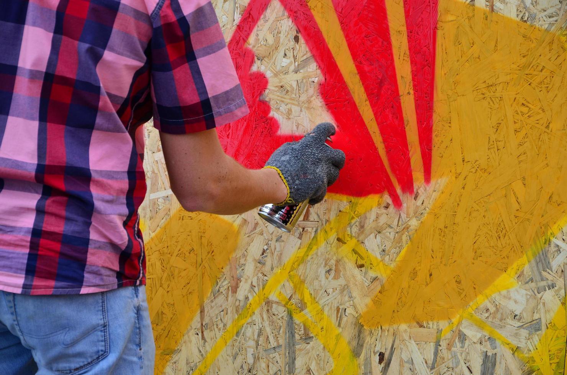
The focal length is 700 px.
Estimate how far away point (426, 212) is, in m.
1.293
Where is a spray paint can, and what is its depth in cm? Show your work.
Position in the image: (284, 213)
Opposite edges: (271, 224), (331, 140)
Apparent size = √((331 − 271)² + (224 − 140)²) = 103 px
Real size ≈ 19.1 cm
Depth = focal length × real size / apparent size = 700 × 19.1 / 103 = 129.8 cm
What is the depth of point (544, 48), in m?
1.195
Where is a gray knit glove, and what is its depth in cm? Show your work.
Position in the image: (308, 165)
Opposite edges: (285, 204), (332, 124)
Apparent size = √((332 − 285)² + (204 − 124)²) = 93 px
Real size ≈ 16.4 cm
Depth = focal length × real size / apparent size = 700 × 16.4 / 93 = 123.4 cm
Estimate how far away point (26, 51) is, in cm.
88.2
